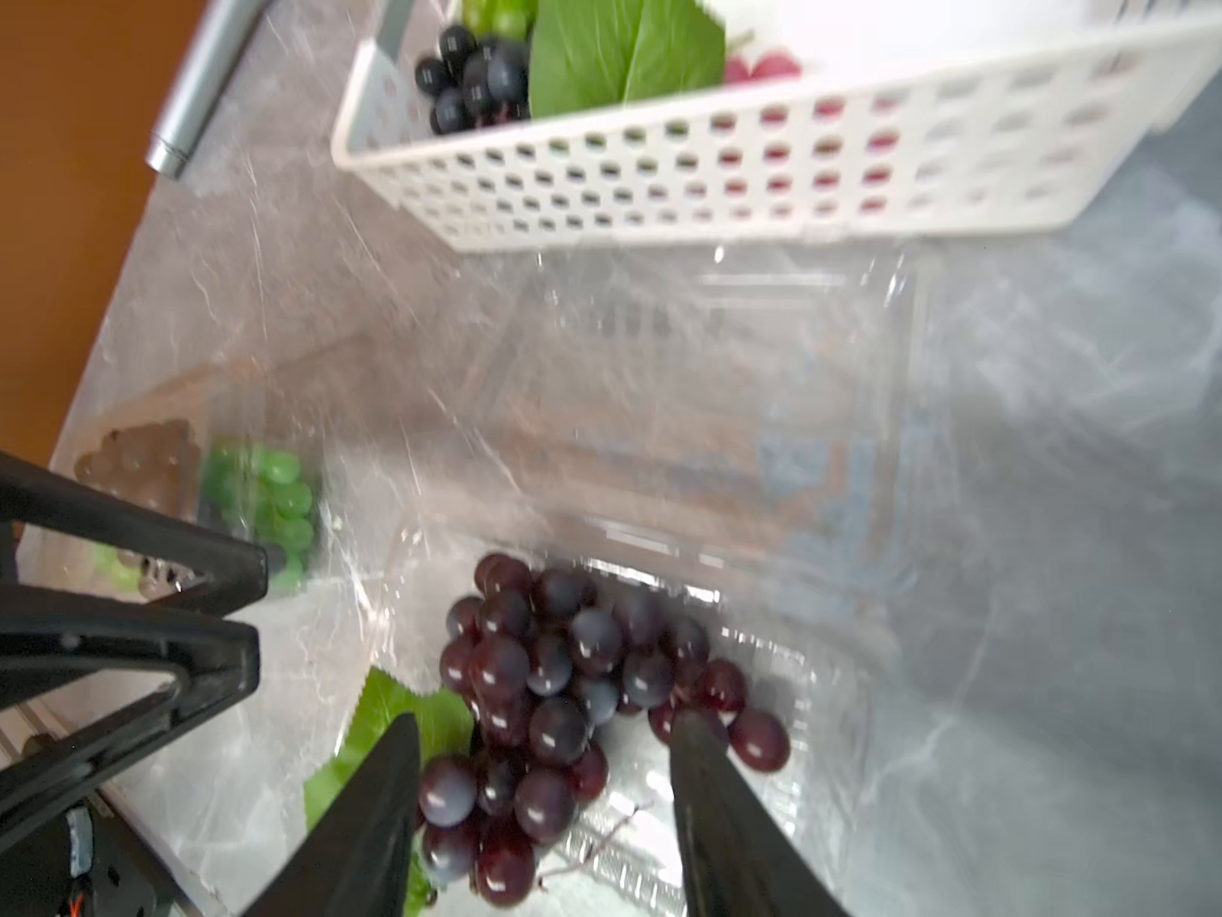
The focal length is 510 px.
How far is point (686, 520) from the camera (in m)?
0.214
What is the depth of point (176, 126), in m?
0.482
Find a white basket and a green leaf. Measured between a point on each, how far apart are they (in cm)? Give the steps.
White basket: at (980, 141), depth: about 14.2 cm
Green leaf: at (613, 52), depth: about 18.2 cm
Gap in the image plane: about 10.9 cm
Depth gap = 18.2 - 14.2 = 4.0 cm
Total distance = sqrt(gap in the image plane^2 + depth gap^2) = sqrt(10.9^2 + 4.0^2) = 11.6 cm
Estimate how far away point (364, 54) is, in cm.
24.4
